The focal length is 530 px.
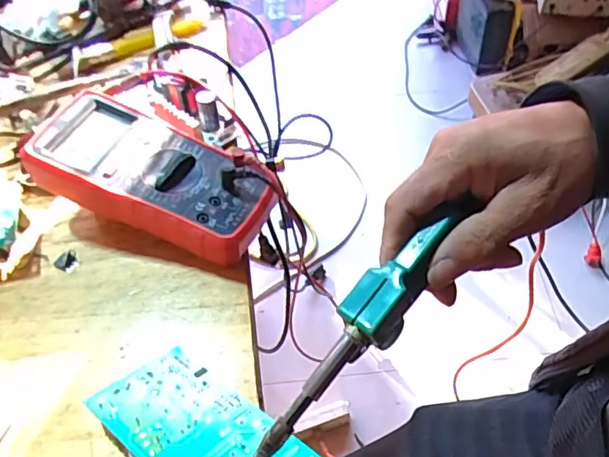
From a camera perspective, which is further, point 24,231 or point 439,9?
point 439,9

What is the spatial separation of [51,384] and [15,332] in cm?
5.9

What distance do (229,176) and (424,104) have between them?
1.101m

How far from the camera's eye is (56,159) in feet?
1.435

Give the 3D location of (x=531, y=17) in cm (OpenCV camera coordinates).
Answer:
(55.6, -49.9, 133.1)

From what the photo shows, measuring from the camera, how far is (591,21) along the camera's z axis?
1.268m

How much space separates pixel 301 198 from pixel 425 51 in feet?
2.063

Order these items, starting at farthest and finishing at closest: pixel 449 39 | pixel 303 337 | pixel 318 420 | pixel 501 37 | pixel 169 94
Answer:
pixel 449 39 > pixel 501 37 > pixel 303 337 > pixel 318 420 > pixel 169 94

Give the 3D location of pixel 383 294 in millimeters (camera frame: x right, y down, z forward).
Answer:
(42, 36, 272)

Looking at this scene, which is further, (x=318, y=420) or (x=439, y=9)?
(x=439, y=9)

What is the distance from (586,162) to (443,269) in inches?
3.72

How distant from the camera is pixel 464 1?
4.976 feet

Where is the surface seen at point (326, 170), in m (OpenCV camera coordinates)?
(0.057, -0.123, 1.254)

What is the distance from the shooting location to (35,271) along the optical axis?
456 millimetres

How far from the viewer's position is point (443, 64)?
5.027ft

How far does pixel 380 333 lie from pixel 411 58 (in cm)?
142.8

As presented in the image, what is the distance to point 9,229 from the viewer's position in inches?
17.70

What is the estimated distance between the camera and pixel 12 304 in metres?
0.434

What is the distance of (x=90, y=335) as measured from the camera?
410 mm

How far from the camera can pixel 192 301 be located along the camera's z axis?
421mm

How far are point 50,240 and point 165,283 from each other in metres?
0.113

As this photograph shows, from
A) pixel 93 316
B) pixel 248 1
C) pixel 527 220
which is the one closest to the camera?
pixel 527 220

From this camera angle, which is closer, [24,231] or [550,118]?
[550,118]
